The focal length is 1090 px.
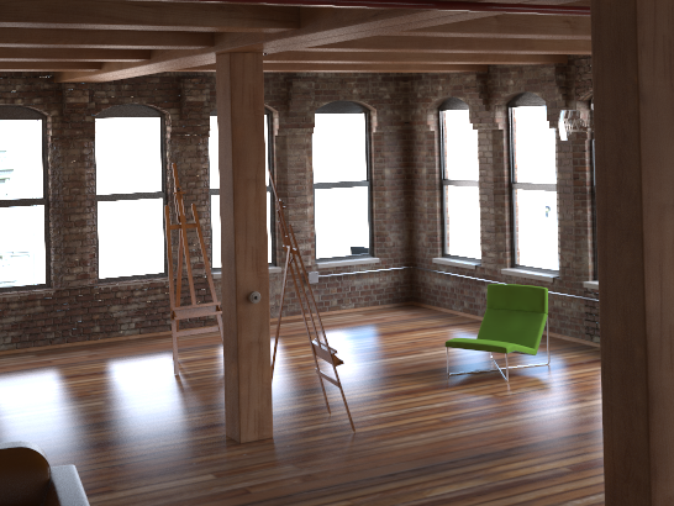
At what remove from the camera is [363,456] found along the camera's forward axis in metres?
8.43

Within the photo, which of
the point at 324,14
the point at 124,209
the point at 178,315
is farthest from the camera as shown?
the point at 124,209

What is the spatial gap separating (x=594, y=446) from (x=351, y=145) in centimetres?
721

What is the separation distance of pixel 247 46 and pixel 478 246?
686cm

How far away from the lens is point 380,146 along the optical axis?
48.9ft

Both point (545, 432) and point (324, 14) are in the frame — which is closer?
point (324, 14)

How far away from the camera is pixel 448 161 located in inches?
576

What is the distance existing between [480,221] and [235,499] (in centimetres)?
704

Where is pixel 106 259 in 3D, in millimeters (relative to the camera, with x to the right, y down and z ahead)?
(-2780, 73, 13322)

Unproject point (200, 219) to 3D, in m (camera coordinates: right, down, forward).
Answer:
(-1.70, -0.43, 13.69)

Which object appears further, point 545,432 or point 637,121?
point 545,432

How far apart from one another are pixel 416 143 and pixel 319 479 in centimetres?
776

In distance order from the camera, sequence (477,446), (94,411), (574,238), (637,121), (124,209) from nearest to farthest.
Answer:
(637,121), (477,446), (94,411), (574,238), (124,209)

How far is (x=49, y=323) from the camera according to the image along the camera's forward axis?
12888 mm

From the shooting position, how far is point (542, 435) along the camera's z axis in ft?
29.0

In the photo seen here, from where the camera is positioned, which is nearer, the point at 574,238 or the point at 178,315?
the point at 178,315

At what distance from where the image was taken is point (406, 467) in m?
8.13

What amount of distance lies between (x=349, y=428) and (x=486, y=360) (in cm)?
284

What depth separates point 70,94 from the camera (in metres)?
12.5

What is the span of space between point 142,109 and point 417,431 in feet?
20.2

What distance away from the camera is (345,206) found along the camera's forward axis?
14877 millimetres

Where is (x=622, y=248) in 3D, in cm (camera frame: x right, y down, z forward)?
(127, -2, 491)

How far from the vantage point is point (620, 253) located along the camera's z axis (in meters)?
4.93
